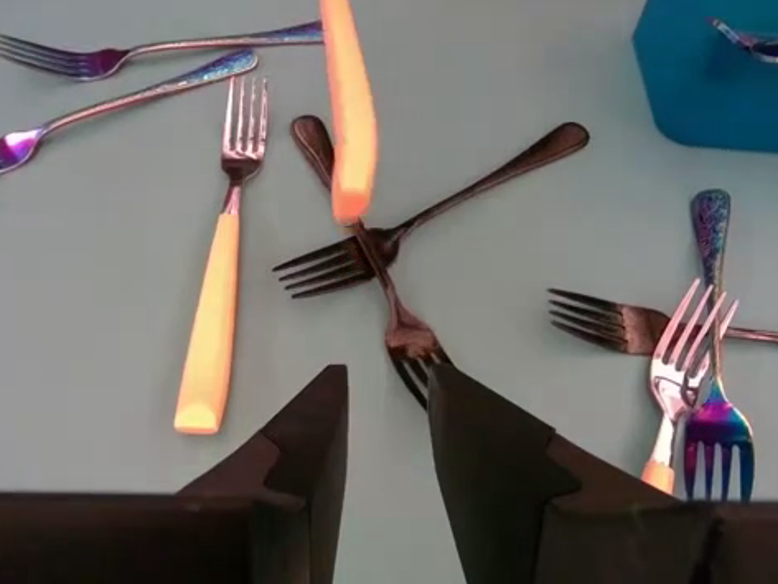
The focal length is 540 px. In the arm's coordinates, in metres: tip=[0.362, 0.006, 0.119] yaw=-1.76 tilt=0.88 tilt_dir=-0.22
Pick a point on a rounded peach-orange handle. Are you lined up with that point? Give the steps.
Rounded peach-orange handle: at (658, 470)
Spot straight below the gripper: (350, 495)
Error right in the image ≈ 0.127 m
Error up in the image ≈ 0.008 m
Image right, in the arm's axes = (cos(yaw), sin(yaw)) = (cos(-1.76), sin(-1.76)) = (-0.188, -0.982)
Image up, in the arm's axes = (-sin(yaw), cos(yaw)) = (0.982, -0.188)
Move = error right × image right + error up × image up = 0.127 × (-0.188, -0.982) + 0.008 × (0.982, -0.188) = (-0.016, -0.126) m
Target = tip + move = (0.362, 0.006) + (-0.016, -0.126) = (0.346, -0.120) m
Distance to move = √((-0.016)² + (-0.126)²) = 0.127 m
Lined up (within 0.02 m)? 0.127 ≥ 0.02, so no
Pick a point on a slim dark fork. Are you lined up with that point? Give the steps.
Slim dark fork: at (328, 269)
Spot straight below the gripper: (350, 495)
Error right in the image ≈ -0.010 m
Error up in the image ≈ 0.105 m
Image right, in the arm's axes = (cos(yaw), sin(yaw)) = (cos(-1.76), sin(-1.76)) = (-0.188, -0.982)
Image up, in the arm's axes = (-sin(yaw), cos(yaw)) = (0.982, -0.188)
Move = error right × image right + error up × image up = -0.010 × (-0.188, -0.982) + 0.105 × (0.982, -0.188) = (0.105, -0.010) m
Target = tip + move = (0.362, 0.006) + (0.105, -0.010) = (0.467, -0.004) m
Distance to move = √(0.105² + (-0.010)²) = 0.105 m
Lined up (within 0.02 m)? 0.105 ≥ 0.02, so no
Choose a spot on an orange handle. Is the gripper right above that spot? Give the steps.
Orange handle: at (208, 360)
Spot straight below the gripper: (350, 495)
Error right in the image ≈ -0.062 m
Error up in the image ≈ 0.052 m
Image right, in the arm's axes = (cos(yaw), sin(yaw)) = (cos(-1.76), sin(-1.76)) = (-0.188, -0.982)
Image up, in the arm's axes = (-sin(yaw), cos(yaw)) = (0.982, -0.188)
Move = error right × image right + error up × image up = -0.062 × (-0.188, -0.982) + 0.052 × (0.982, -0.188) = (0.063, 0.051) m
Target = tip + move = (0.362, 0.006) + (0.063, 0.051) = (0.425, 0.057) m
Distance to move = √(0.063² + 0.051²) = 0.081 m
Lined up (within 0.02 m)? 0.081 ≥ 0.02, so no
